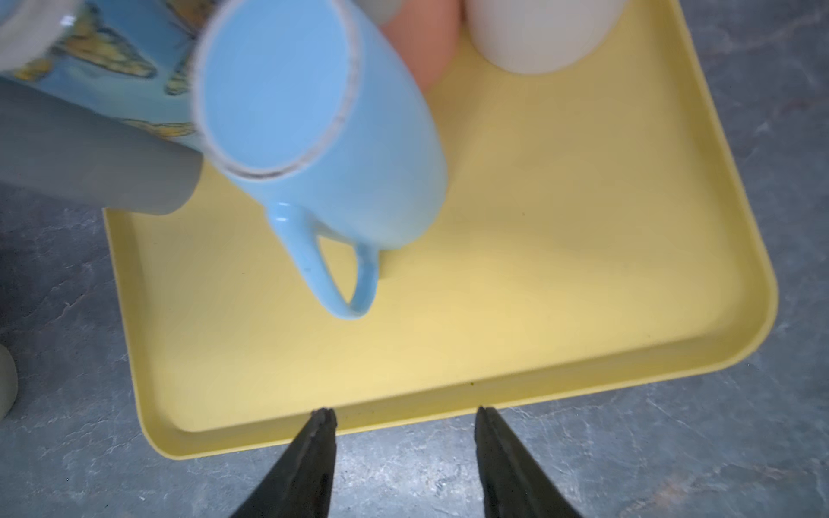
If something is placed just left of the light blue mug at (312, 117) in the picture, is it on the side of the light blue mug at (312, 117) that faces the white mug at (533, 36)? No
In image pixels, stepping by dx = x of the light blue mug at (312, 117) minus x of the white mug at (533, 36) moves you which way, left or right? Left
